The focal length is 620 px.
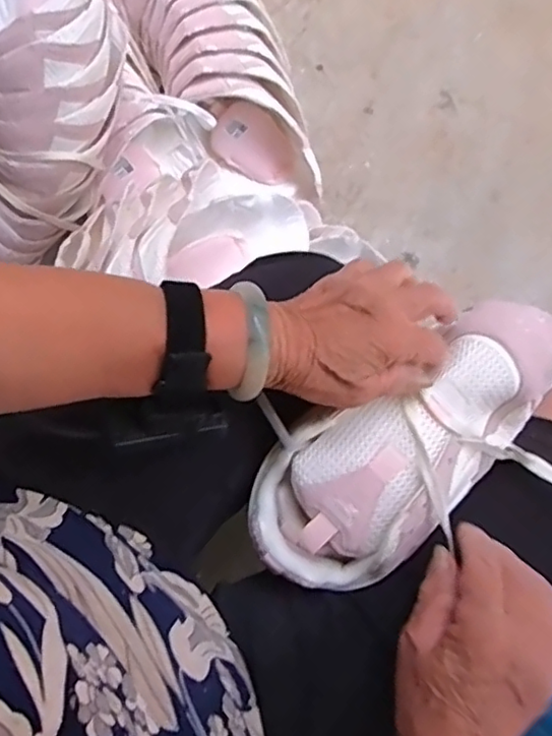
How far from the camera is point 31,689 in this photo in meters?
0.225

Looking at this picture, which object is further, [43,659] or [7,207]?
[7,207]

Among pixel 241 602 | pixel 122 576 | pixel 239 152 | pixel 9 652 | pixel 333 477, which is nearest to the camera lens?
pixel 9 652

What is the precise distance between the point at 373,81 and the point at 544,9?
28.3 cm

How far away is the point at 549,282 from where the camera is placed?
85.7 centimetres

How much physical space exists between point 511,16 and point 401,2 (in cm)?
16.4

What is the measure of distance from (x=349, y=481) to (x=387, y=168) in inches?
23.56

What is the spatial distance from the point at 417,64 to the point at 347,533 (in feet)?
2.468

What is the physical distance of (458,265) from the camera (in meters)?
0.844

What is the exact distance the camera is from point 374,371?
0.355 meters

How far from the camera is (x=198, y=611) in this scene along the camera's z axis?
0.374 m

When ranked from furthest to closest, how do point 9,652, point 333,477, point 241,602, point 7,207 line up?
point 7,207, point 241,602, point 333,477, point 9,652

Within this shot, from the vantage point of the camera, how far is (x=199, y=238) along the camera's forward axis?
62.3cm

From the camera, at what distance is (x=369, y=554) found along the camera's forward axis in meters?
0.398

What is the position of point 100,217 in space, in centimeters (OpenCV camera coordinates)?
(-17.3, -14.9, 59.3)

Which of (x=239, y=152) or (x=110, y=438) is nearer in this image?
(x=110, y=438)

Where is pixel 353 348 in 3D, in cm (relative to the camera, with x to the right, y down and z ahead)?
(4.2, -1.1, 34.4)

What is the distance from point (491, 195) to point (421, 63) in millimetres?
221

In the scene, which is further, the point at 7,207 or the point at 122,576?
the point at 7,207

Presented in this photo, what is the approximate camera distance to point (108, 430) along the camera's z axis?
0.335m

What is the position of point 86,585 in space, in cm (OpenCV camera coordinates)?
(-9.8, 11.2, 32.2)

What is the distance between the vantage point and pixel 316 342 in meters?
0.340

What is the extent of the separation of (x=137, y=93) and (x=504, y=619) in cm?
66.7
